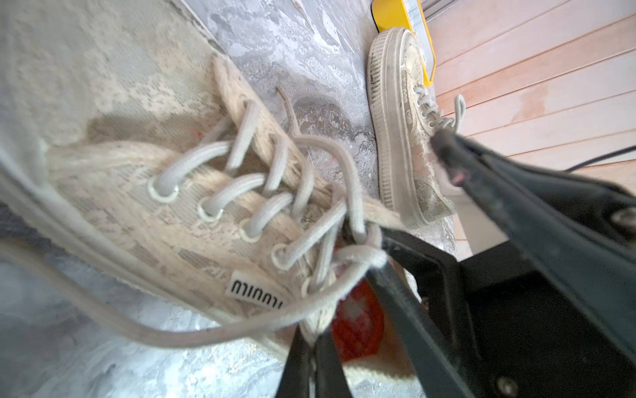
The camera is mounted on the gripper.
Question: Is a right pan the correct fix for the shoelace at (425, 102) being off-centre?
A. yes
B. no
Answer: A. yes

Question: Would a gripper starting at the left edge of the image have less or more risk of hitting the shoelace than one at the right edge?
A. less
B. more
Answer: A. less

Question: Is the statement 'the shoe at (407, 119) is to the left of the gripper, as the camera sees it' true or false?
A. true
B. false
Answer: B. false

